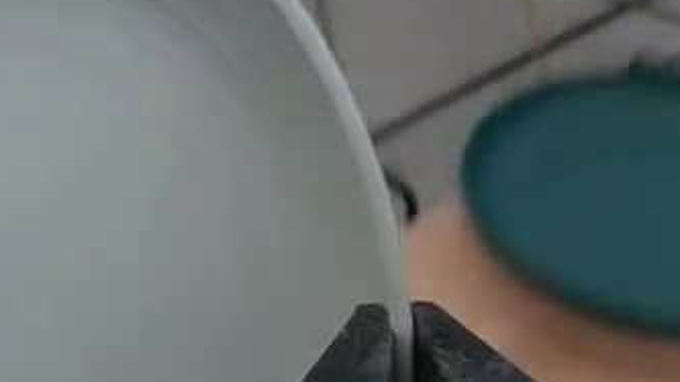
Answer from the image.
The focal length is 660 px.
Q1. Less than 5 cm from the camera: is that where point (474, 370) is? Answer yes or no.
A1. no

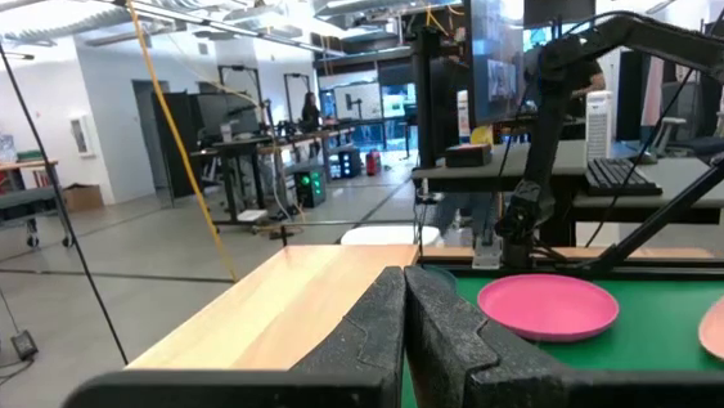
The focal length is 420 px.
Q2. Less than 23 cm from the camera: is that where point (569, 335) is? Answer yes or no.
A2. no

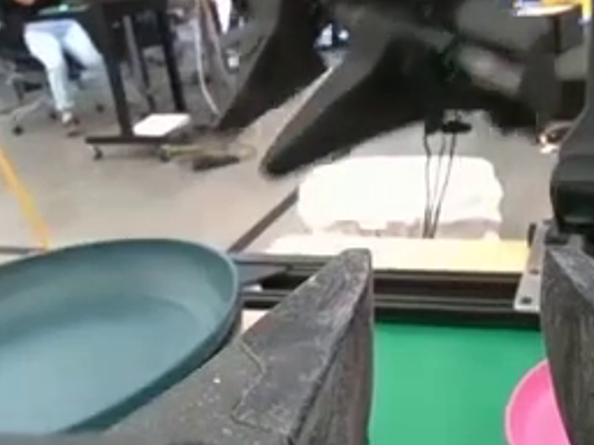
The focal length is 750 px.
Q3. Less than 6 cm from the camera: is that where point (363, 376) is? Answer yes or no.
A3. no

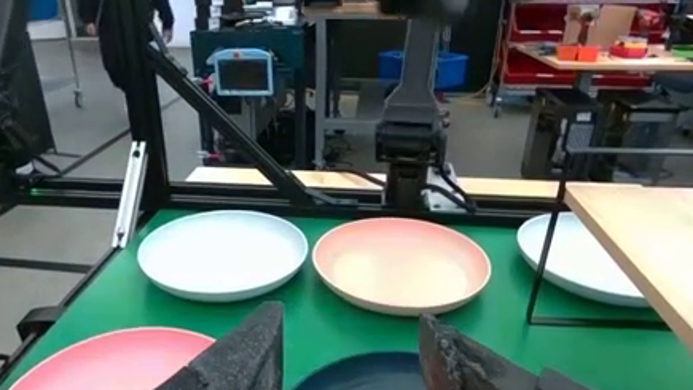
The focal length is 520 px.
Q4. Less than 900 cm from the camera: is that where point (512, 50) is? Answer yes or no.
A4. yes

